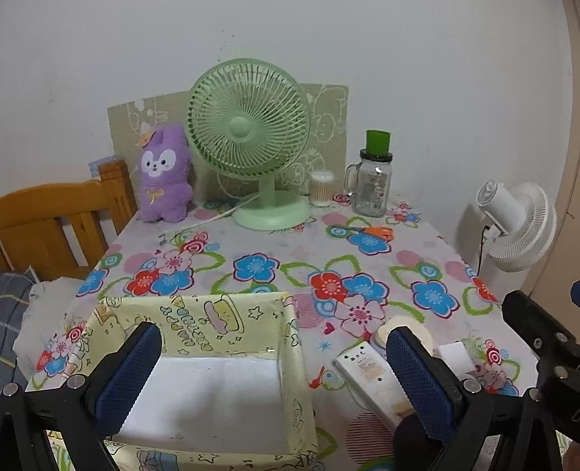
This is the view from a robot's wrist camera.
Operator: How far away from the viewer does the point at (431, 392) sit? A rough figure will do.
Robot: 0.07 m
Operator: Give me the range from the camera to the point at (198, 113). A rough figure will do.
Robot: 0.40 m
Operator: which one is more distant the point at (232, 139) or the point at (475, 95)
Robot: The point at (475, 95)
Operator: In this picture, how far from the camera is the point at (331, 388)? A rough figure will do.
Robot: 0.25 m
Operator: the depth at the point at (202, 134)? A rough figure will do.
Robot: 0.42 m
Operator: Depth reading at the point at (299, 43)? A rough figure will do.
Robot: 0.51 m
